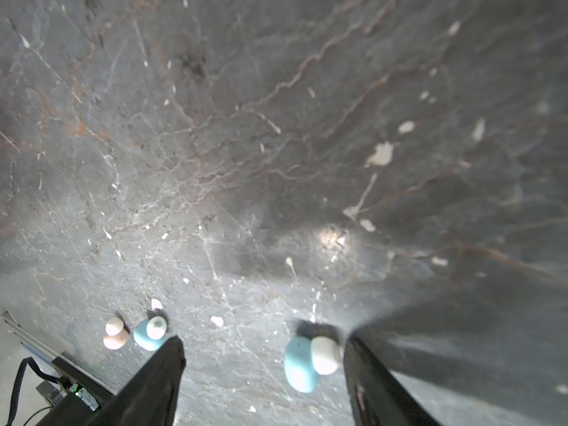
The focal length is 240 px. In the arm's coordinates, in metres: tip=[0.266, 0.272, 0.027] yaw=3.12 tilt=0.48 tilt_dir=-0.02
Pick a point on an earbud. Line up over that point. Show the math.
Earbud: at (302, 363)
Where the gripper would land: (279, 317)
Gap right in the picture ≈ 0.014 m
Gap up in the picture ≈ -0.009 m
Picture right, in the arm's axes = (cos(yaw), sin(yaw)) = (cos(3.12), sin(3.12)) = (-1.000, 0.022)
Picture up, in the arm's axes = (-sin(yaw), cos(yaw)) = (-0.022, -1.000)
Move = gap right × picture right + gap up × picture up = 0.014 × (-1.000, 0.022) + (-0.009) × (-0.022, -1.000) = (-0.014, 0.009) m
Target = tip + move = (0.266, 0.272) + (-0.014, 0.009) = (0.252, 0.281) m
Distance to move = √((-0.014)² + 0.009²) = 0.017 m
Lined up before the move (within 0.02 m)? 0.017 < 0.02, so yes
